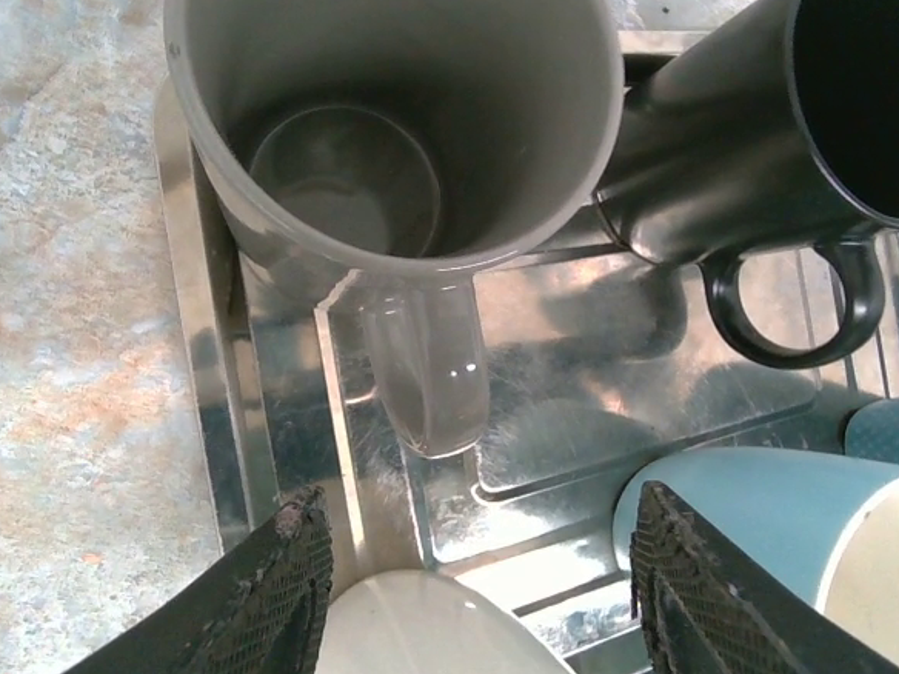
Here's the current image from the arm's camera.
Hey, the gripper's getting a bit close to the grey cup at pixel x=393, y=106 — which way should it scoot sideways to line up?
Left.
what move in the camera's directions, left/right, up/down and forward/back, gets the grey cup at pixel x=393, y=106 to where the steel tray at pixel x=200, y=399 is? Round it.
2 inches left / 4 inches down / 1 inch back.
